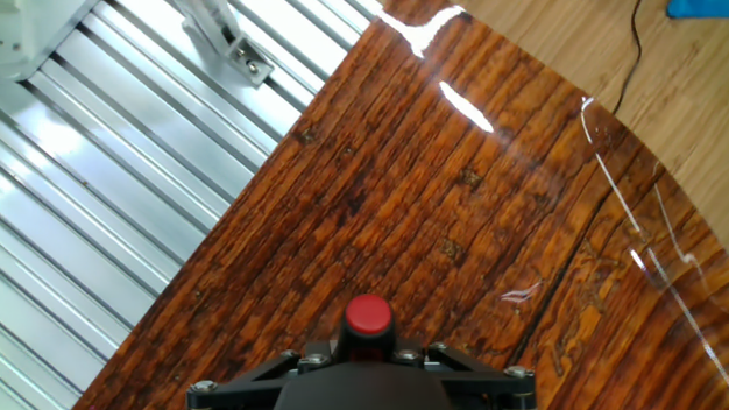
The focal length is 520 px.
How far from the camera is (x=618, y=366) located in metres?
0.55

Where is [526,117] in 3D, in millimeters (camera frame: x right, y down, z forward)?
(171, -93, 557)

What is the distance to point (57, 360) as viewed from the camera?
52.3 centimetres

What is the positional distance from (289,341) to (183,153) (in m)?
0.22

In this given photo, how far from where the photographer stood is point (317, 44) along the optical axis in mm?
556

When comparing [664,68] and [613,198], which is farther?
[664,68]

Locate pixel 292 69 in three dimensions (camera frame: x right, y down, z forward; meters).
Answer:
(-0.075, -0.142, 0.553)

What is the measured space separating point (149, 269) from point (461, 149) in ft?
1.12

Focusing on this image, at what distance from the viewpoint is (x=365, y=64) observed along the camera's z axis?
555 mm

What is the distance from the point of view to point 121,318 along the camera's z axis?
1.734ft

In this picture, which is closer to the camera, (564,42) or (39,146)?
(39,146)

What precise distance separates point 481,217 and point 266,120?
9.70 inches

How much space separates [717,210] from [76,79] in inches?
63.62

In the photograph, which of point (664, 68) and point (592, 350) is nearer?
point (592, 350)

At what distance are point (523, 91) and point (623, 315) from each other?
0.26 m

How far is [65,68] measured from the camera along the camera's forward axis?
1.783 ft

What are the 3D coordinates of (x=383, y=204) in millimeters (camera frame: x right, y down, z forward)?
(20, -1, 547)

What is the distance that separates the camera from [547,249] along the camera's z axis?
0.55 meters

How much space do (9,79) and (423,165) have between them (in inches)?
17.01

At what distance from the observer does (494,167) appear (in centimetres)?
55.4

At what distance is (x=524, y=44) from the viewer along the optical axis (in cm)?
150.7
